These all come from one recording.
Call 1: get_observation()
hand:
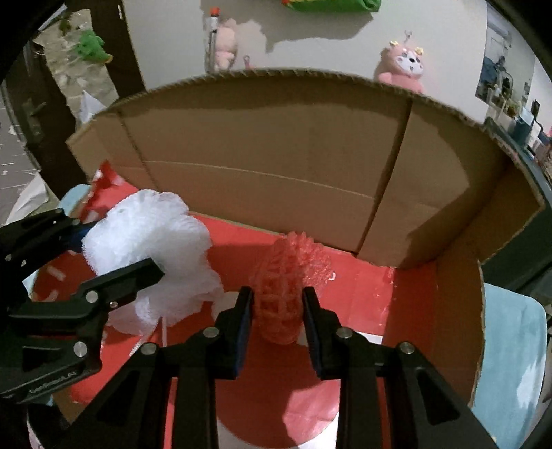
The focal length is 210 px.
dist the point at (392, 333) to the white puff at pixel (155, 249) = 7.1 inches
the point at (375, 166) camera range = 4.0 inches
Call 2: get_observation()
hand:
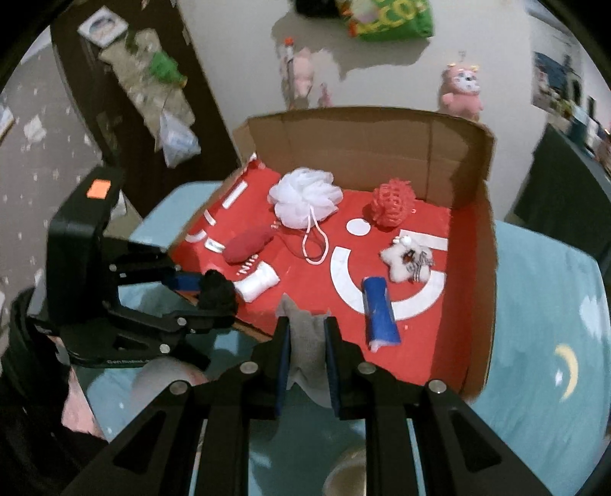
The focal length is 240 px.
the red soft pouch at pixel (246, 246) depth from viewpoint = 11.5 inches
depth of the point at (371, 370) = 2.9 inches
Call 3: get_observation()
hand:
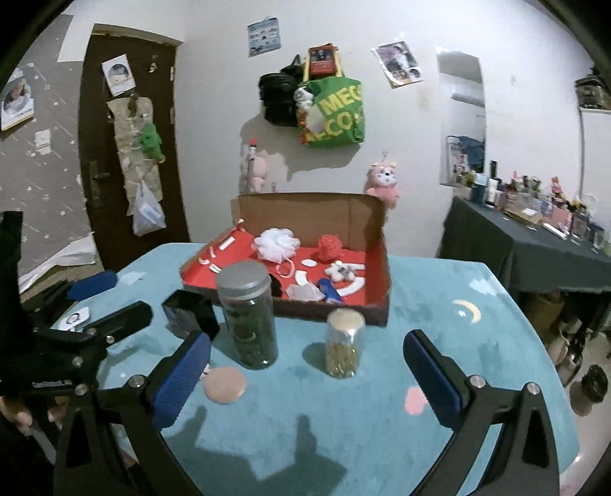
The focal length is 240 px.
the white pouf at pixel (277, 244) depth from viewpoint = 19.6 inches
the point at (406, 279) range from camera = 17.6 inches
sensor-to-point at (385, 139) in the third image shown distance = 42.9 inches
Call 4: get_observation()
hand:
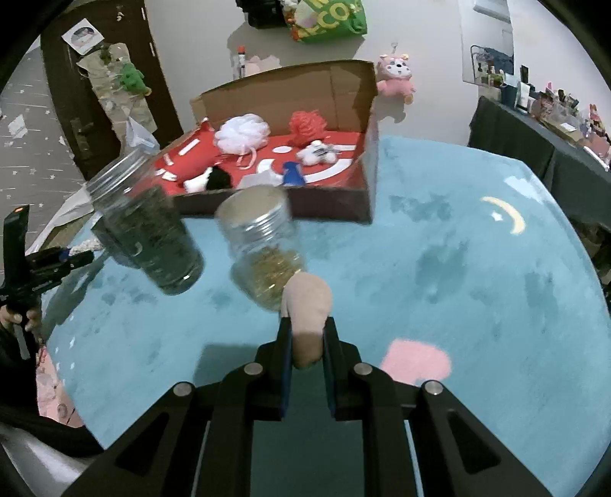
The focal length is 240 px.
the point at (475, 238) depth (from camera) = 6.9 inches
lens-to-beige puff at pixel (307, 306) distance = 4.4 inches
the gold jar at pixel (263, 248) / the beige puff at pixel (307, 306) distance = 1.5 inches
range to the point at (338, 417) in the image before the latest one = 8.2 inches
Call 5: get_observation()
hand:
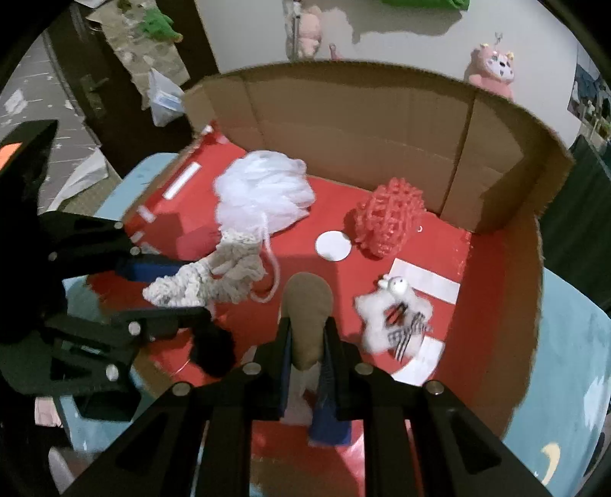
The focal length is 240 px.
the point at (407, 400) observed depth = 2.5 inches
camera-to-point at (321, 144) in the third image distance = 42.8 inches
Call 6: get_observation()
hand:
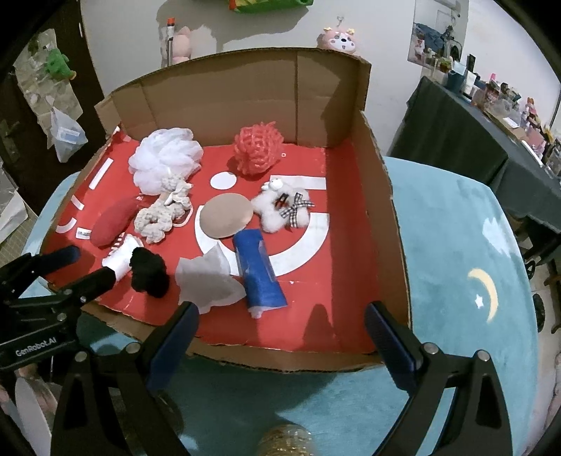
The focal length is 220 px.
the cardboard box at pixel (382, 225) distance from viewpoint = 5.4 inches
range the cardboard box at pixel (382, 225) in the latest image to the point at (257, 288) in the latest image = 4.0 inches
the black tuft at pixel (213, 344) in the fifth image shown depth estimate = 6.1 inches
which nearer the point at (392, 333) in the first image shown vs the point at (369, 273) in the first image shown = the point at (392, 333) in the first image shown
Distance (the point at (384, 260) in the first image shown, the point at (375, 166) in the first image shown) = 3.6 inches
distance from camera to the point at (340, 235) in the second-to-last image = 8.4 inches
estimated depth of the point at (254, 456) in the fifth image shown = 4.6 inches
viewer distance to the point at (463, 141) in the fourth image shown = 34.9 inches
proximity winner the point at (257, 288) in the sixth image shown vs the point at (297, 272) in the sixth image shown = the point at (257, 288) in the sixth image shown
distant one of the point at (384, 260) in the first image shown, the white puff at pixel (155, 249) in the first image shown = the point at (384, 260) in the first image shown
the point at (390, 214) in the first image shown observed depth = 4.8 inches
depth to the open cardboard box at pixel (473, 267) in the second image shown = 7.8 inches
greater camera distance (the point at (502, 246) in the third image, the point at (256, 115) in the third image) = the point at (256, 115) in the third image
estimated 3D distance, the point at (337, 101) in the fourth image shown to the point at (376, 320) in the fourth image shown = 14.4 inches
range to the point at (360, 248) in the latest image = 6.7 inches
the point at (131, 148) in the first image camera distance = 6.1 inches
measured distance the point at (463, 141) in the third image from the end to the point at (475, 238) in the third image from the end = 45.4 inches
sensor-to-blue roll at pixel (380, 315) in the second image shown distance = 8.1 inches
